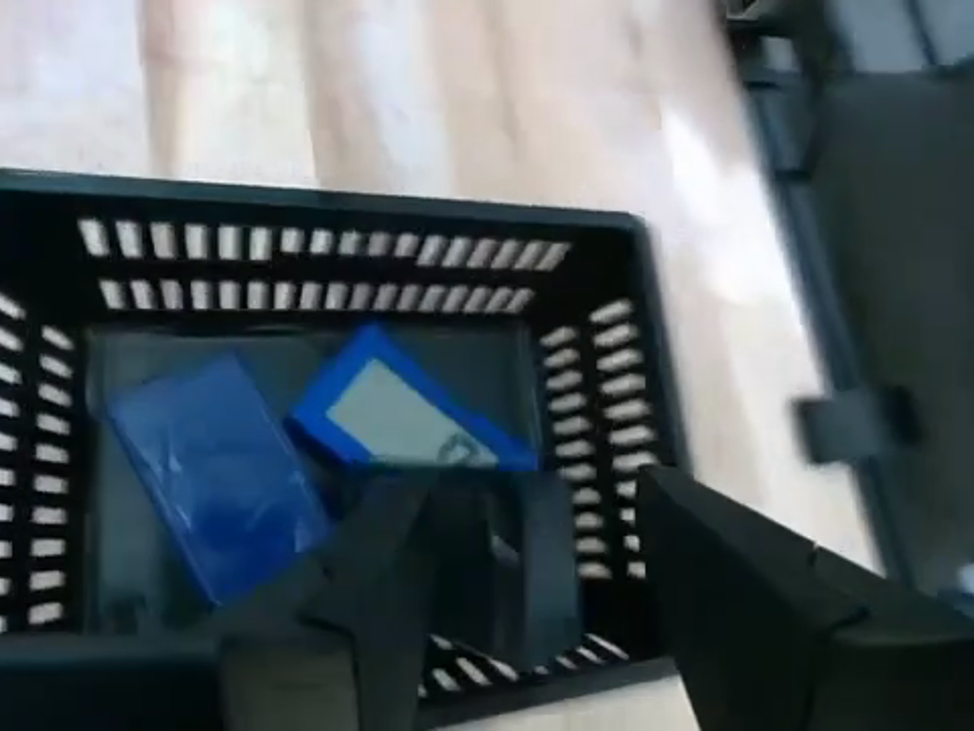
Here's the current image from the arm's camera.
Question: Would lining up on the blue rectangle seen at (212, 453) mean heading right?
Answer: no

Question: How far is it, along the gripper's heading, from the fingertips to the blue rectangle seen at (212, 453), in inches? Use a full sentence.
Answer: Along the tool axis, the blue rectangle seen at (212, 453) sits beyond the tool tip by 1.8 in.

